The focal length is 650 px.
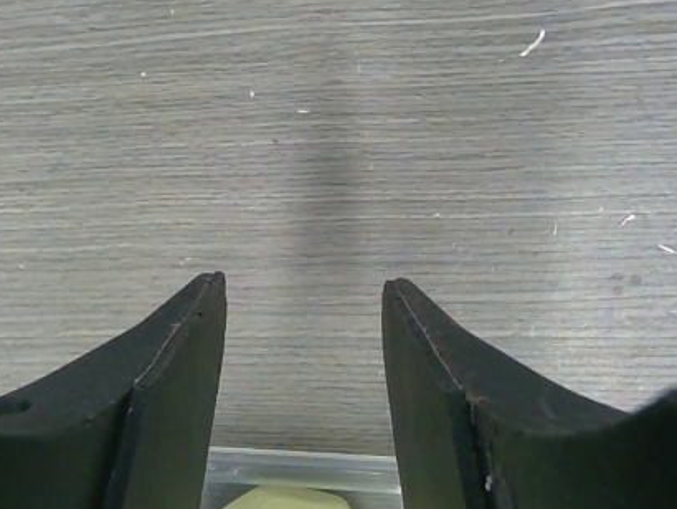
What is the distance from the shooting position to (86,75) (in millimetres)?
255

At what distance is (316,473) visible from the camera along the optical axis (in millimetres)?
256

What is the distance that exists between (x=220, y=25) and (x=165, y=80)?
31 millimetres

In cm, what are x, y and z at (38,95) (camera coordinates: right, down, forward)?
(-12.4, -6.6, 25.8)

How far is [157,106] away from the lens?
253 millimetres

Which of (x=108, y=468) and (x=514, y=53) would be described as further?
(x=514, y=53)

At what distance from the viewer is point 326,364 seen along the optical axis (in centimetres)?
25.8

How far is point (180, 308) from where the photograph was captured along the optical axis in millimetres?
117

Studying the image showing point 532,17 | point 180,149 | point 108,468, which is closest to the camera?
point 108,468

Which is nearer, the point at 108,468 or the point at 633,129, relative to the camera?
the point at 108,468

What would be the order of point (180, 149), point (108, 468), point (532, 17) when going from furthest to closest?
point (180, 149) → point (532, 17) → point (108, 468)

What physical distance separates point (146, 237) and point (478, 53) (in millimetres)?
148

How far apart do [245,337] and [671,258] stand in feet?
0.533

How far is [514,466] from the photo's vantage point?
55mm

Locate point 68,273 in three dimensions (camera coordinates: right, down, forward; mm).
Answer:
(-113, 8, 266)

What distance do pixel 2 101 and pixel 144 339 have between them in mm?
208

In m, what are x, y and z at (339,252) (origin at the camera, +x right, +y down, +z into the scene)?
(0.000, -0.001, 0.252)

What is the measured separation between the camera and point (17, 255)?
0.268 m

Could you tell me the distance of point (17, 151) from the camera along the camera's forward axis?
262 mm

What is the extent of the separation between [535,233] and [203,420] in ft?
0.528

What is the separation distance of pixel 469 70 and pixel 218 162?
102mm

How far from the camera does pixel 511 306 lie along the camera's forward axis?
248 mm
